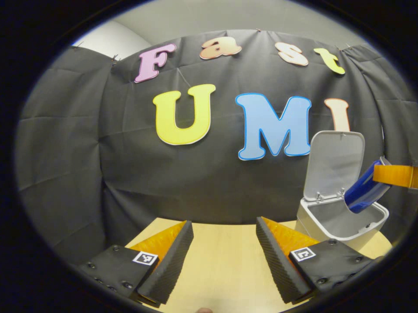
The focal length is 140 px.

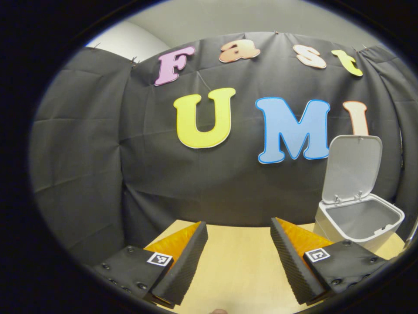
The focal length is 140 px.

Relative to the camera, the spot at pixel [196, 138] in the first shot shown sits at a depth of 66.7 centimeters.
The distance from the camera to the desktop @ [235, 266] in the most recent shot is 36.8 centimeters.
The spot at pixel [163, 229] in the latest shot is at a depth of 84.9 centimeters.
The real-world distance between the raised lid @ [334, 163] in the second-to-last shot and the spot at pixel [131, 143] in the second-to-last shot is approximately 94.3 centimeters.
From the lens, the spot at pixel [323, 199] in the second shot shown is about 27.8 centimeters away.
